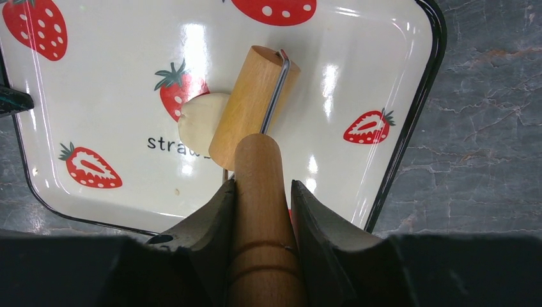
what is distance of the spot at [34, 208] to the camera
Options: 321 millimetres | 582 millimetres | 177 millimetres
321 millimetres

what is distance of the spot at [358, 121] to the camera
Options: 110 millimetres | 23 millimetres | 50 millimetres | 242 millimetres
242 millimetres

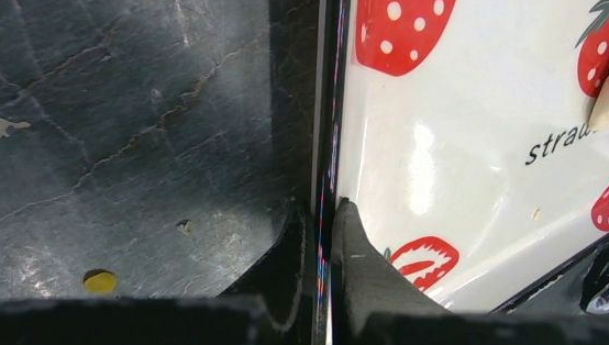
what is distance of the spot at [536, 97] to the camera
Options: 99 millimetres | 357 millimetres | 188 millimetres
188 millimetres

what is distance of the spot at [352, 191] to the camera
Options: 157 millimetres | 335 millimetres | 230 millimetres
157 millimetres

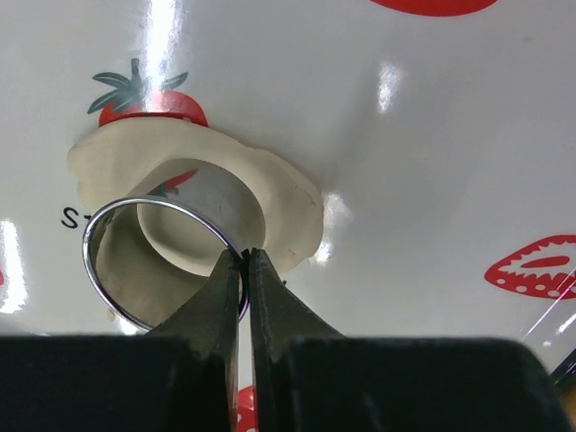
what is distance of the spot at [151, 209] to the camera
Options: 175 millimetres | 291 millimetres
175 millimetres

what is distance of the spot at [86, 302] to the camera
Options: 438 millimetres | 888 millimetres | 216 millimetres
216 millimetres

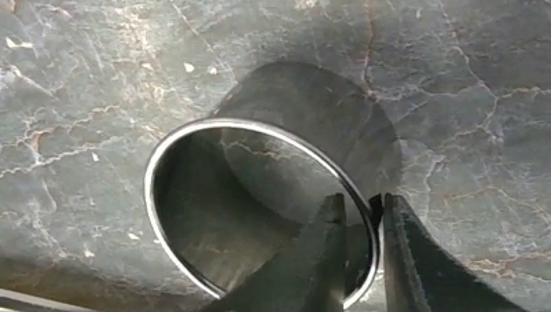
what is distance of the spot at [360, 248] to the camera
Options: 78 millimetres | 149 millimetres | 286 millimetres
149 millimetres

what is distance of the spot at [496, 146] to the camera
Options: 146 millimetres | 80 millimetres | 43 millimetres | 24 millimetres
146 millimetres

